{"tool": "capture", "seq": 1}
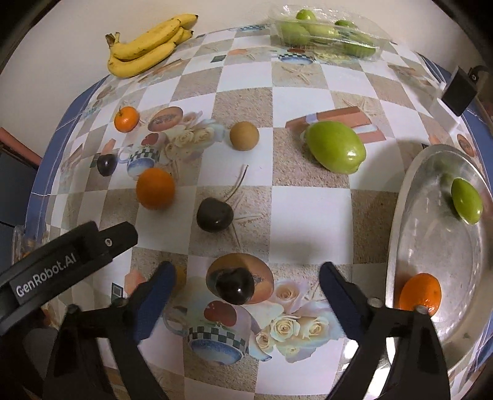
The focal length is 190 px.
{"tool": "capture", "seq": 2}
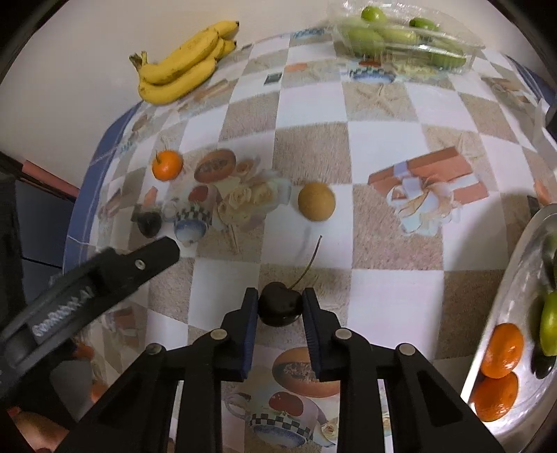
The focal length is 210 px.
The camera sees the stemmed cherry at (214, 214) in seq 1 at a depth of 13.5 centimeters.
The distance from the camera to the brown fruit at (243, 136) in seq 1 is 14.8 centimeters.
